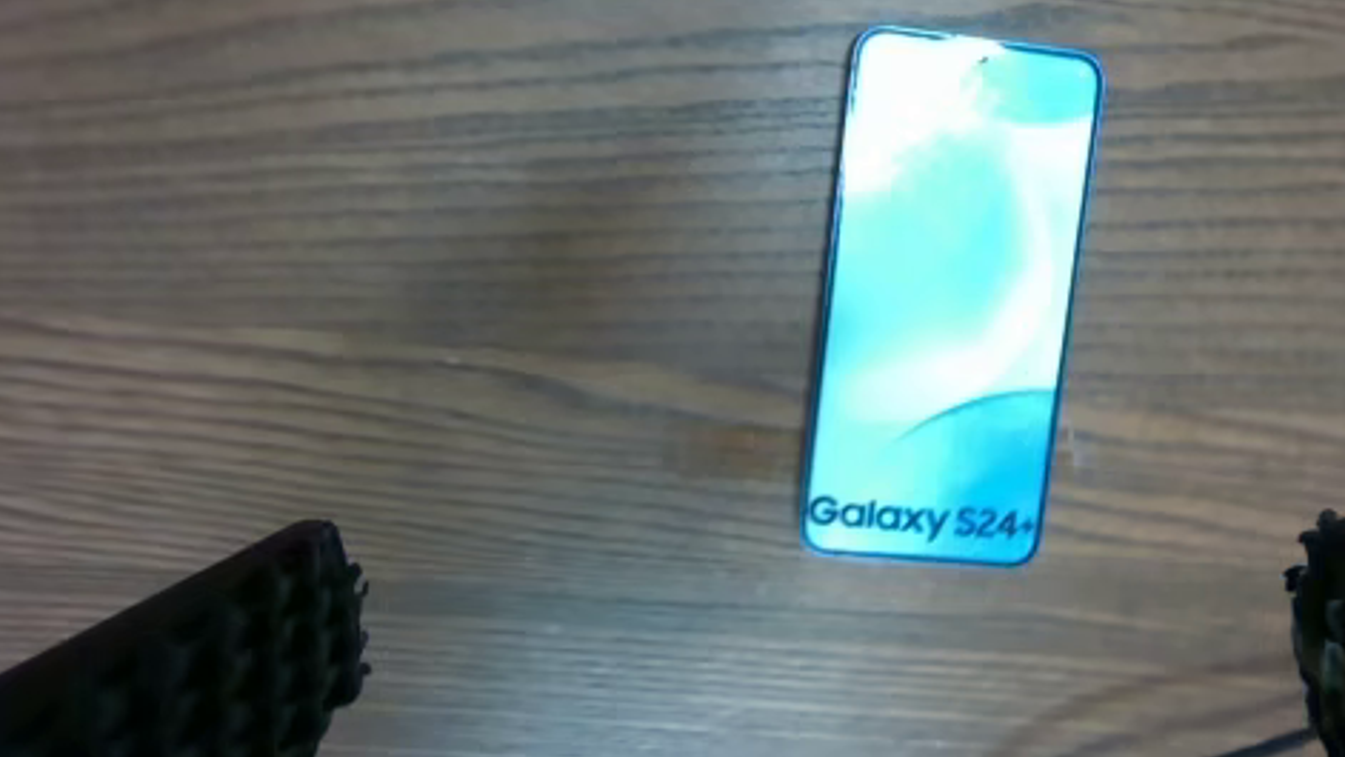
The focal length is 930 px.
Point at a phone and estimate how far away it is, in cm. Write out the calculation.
Position in the image: (975, 109)
Opposite edges: (919, 558), (982, 42)
Size in pixels = √((982 - 919)² + (558 - 42)²) = 520 px
Actual size ≈ 15.6 cm
Depth = focal length × actual size / size in pixels = 930 × 15.6 / 520 = 27.9 cm
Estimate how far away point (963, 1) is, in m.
0.278
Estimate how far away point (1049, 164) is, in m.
0.276
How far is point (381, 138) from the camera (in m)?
0.265
